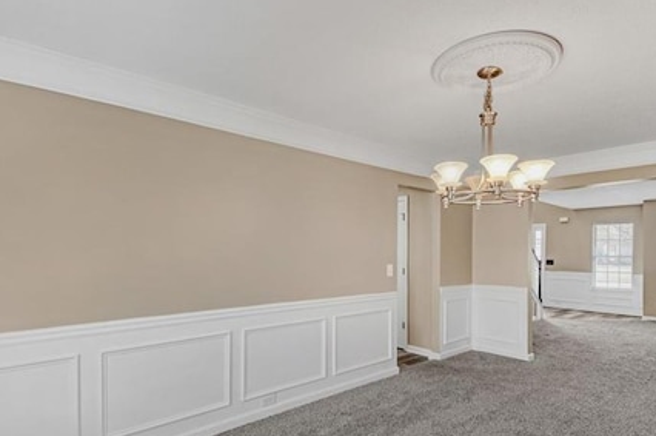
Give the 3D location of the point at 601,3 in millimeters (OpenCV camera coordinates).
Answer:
(1242, -961, 1752)

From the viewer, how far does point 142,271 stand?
2.82m

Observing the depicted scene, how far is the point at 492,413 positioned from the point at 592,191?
503 centimetres

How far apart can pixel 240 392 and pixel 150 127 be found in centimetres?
209

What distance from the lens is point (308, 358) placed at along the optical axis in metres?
3.60

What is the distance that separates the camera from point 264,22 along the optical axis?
2.11 metres

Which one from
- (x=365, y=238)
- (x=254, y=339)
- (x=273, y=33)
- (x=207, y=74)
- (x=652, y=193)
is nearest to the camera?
(x=273, y=33)

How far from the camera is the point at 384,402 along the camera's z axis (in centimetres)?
344

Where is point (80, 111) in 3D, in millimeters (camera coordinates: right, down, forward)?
(-1509, -641, 2702)

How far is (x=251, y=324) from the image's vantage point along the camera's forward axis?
10.8 ft

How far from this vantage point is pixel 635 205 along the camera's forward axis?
7752 mm

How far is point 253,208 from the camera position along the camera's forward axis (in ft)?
11.1

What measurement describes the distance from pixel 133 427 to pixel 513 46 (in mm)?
3297

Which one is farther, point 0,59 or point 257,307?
point 257,307

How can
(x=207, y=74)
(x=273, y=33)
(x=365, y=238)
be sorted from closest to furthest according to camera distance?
(x=273, y=33) < (x=207, y=74) < (x=365, y=238)

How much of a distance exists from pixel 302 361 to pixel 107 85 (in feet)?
8.41

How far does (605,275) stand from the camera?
824 cm

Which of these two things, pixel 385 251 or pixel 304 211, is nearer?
pixel 304 211

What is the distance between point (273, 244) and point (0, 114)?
6.10ft

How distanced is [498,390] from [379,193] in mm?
2368

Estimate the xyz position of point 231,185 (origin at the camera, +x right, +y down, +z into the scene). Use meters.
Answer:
(-0.74, -0.24, 3.28)

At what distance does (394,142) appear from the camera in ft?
13.5

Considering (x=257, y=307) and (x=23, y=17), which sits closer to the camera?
(x=23, y=17)
